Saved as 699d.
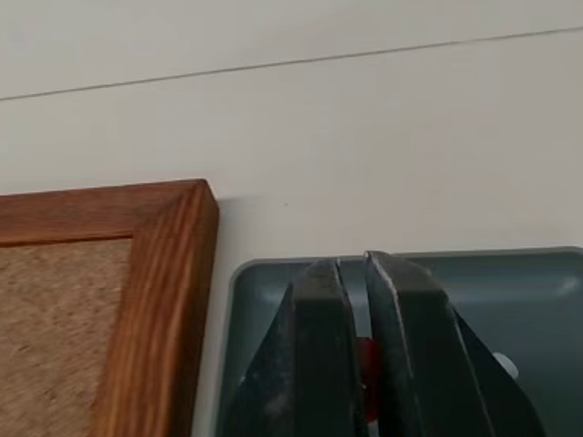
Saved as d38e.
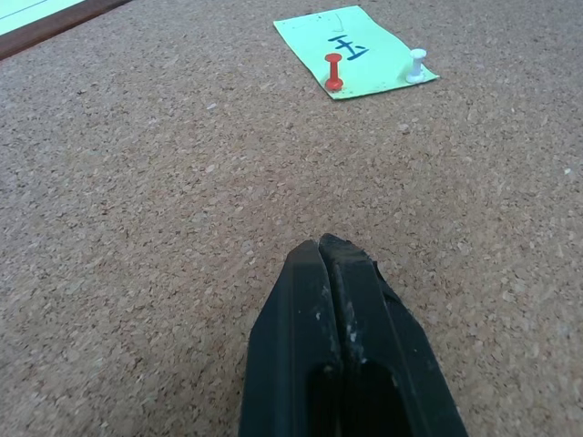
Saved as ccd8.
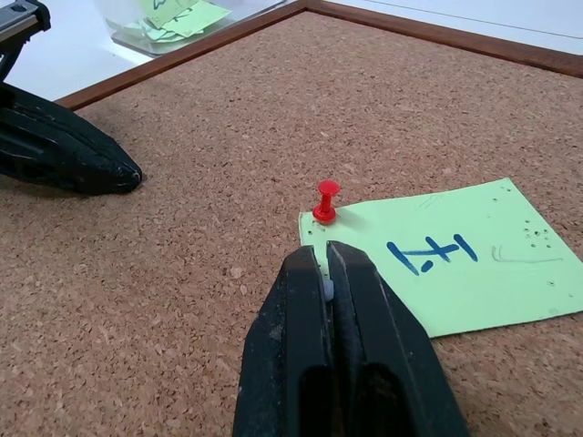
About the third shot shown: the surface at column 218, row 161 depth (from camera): 15 cm.
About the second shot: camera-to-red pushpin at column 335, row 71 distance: 15 cm.
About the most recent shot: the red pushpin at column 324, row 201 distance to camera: 11 cm.
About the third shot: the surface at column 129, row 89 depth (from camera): 21 cm.
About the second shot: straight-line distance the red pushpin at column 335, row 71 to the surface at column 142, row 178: 9 cm.
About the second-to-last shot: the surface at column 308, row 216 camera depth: 11 cm.
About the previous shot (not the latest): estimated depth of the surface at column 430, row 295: 10 cm.
